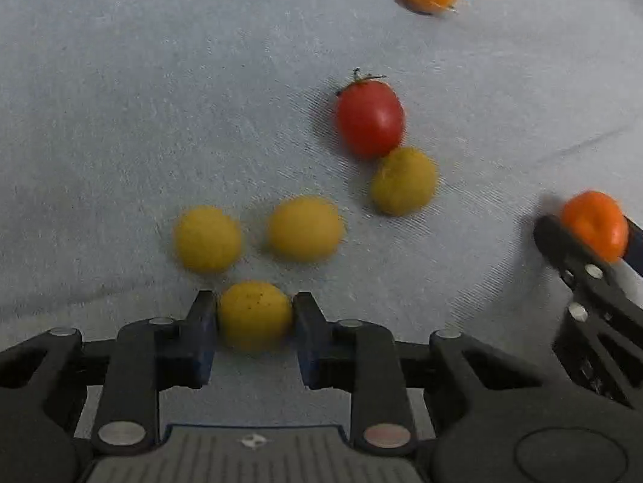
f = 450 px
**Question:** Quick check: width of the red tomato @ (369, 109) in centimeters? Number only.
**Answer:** 3.1

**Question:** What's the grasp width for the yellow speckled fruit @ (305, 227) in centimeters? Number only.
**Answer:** 2.8

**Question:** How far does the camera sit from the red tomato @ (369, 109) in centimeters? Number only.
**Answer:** 17.6

